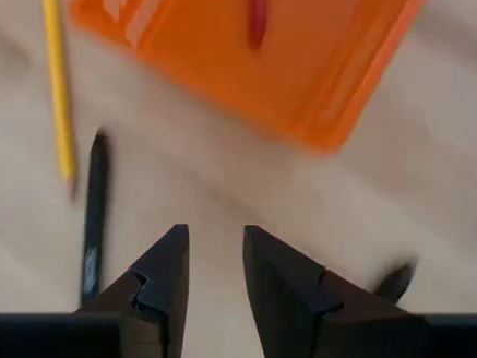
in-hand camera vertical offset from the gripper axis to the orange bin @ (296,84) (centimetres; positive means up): 3.7
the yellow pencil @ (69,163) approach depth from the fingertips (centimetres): 8.2
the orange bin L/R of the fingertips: right
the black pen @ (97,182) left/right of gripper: left
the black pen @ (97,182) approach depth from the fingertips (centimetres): 7.5
